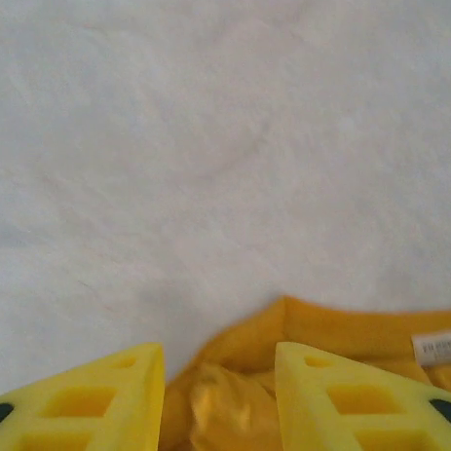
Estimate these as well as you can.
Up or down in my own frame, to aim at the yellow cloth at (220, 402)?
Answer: down
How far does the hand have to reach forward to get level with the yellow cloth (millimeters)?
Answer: 65 mm
